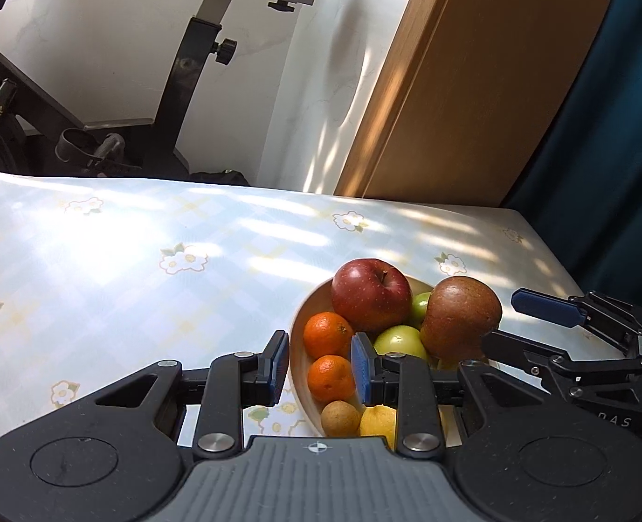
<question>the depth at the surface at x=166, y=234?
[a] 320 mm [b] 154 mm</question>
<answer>a</answer>
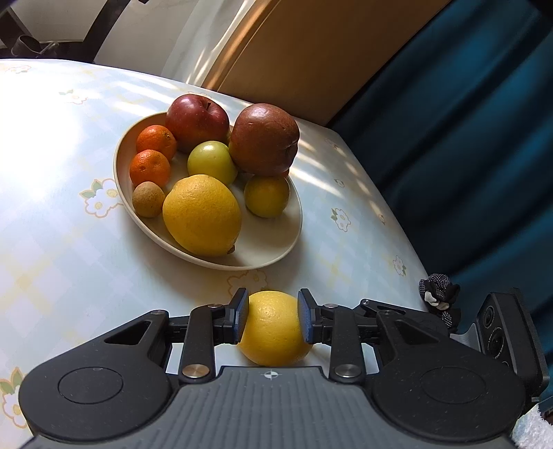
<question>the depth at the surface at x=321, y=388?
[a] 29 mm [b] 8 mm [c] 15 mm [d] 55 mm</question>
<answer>d</answer>
